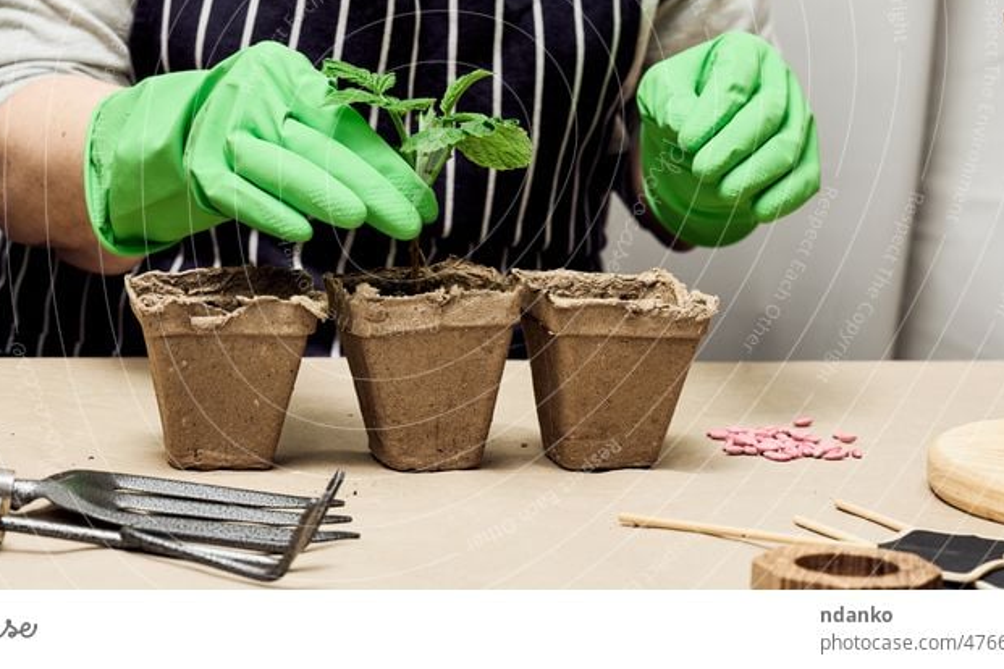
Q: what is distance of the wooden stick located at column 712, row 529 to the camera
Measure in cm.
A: 93.1 centimetres
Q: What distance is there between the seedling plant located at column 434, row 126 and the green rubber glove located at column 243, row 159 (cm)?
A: 9.0 centimetres
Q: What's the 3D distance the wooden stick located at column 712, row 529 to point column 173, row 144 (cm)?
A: 31.1 centimetres
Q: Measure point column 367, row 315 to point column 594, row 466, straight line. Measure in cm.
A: 12.9 centimetres
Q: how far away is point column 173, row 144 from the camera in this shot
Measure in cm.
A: 104.7 centimetres
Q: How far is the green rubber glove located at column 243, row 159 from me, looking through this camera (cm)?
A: 101.9 centimetres
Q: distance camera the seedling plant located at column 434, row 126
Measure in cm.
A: 100.1 centimetres
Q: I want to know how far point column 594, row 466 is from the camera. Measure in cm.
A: 102.1 centimetres
